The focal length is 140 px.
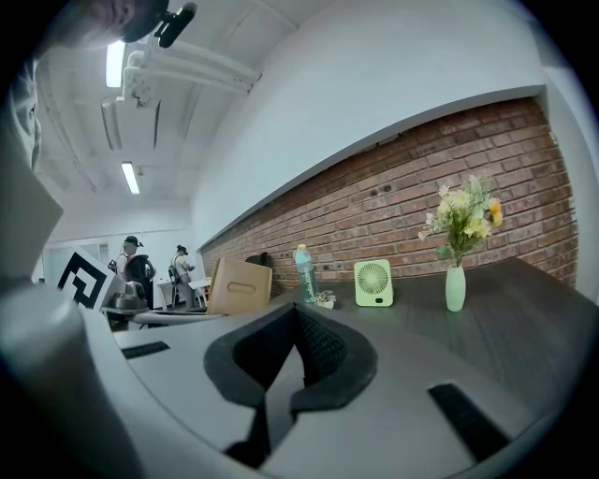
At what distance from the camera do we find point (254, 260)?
1.236 m

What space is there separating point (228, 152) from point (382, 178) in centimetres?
173.1

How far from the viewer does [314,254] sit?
3.132 feet

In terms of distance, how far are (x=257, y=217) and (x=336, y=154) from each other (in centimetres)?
97.8

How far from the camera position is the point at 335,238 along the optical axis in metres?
0.834

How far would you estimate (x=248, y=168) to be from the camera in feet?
3.912

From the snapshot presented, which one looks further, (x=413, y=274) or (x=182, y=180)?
(x=182, y=180)

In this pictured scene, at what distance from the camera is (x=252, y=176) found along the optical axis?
45.54 inches

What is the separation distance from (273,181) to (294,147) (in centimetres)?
27.6

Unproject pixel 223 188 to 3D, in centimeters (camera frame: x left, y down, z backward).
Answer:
(97.5, -61.7, -164.8)

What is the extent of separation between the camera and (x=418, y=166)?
0.493 metres

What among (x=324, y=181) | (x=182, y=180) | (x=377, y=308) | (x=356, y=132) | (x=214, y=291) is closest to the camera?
(x=214, y=291)

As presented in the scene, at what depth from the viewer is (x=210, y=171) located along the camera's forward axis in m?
2.051

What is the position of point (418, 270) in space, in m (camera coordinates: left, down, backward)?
(-0.571, 0.165, -0.540)

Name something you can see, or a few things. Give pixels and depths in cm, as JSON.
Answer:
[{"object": "cardboard box", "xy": [239, 285], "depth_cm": 17.3}]

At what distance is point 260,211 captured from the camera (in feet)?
4.392

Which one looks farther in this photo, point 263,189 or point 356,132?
point 263,189

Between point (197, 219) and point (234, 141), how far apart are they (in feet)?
8.055
